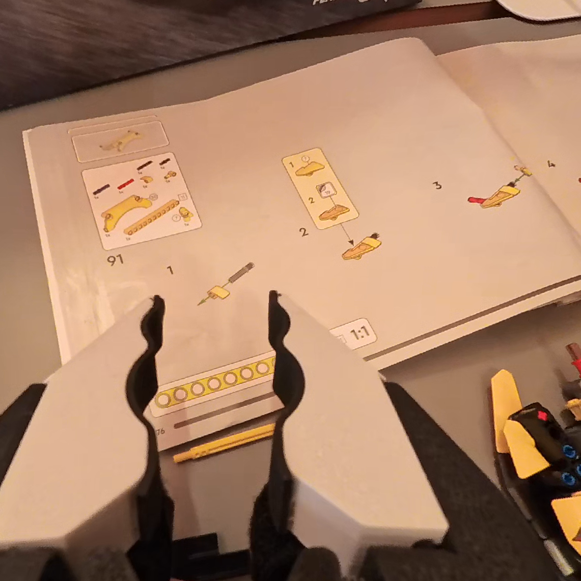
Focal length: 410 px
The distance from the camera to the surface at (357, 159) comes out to 25.8 cm.
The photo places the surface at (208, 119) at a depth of 26.0 cm.
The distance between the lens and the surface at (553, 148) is 30.0 cm.
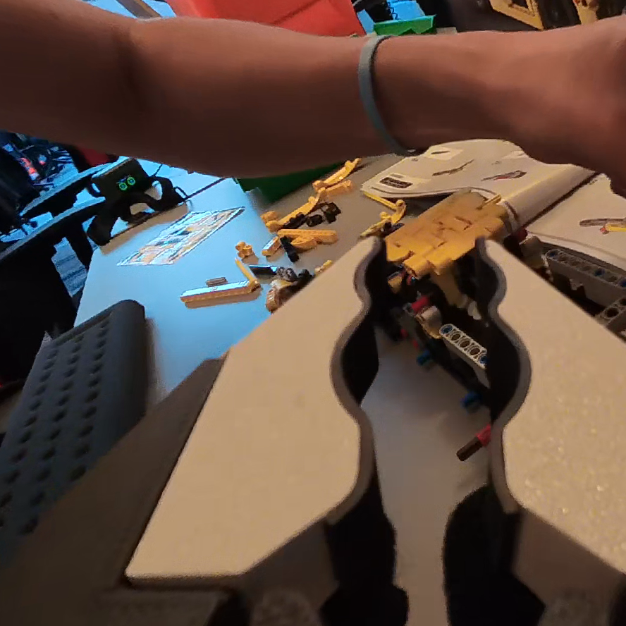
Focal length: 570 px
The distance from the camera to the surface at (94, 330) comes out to 54.9 cm.
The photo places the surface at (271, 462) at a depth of 8.0 cm.
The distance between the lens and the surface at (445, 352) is 27.4 cm.
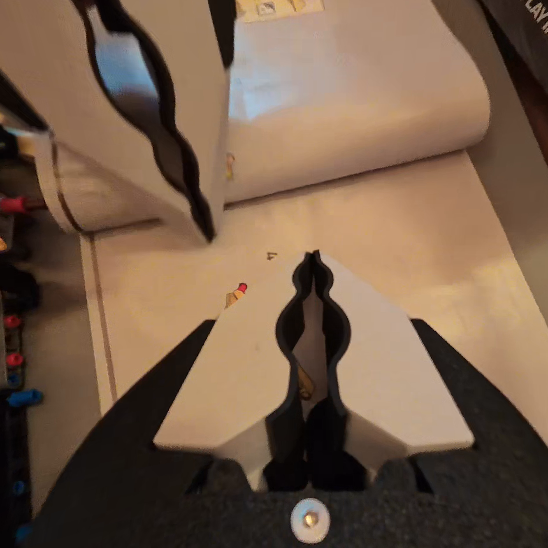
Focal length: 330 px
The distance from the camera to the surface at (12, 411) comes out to 14.2 cm.
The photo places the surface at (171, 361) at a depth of 8.6 cm.
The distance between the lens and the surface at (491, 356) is 13.0 cm.
